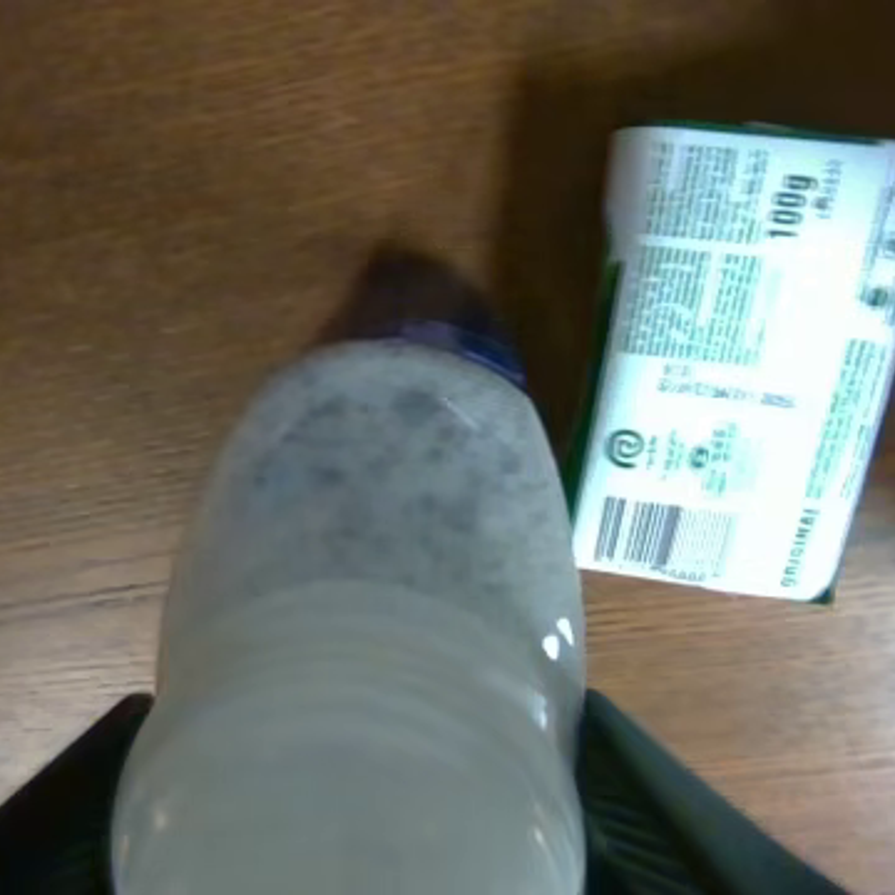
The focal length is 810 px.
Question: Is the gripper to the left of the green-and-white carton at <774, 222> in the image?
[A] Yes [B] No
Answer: A

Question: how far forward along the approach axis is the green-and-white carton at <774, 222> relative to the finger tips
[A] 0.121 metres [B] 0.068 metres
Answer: B

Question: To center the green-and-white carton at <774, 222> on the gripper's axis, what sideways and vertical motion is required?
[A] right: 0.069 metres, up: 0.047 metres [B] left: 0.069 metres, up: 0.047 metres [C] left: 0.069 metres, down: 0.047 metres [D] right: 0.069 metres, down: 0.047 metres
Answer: A

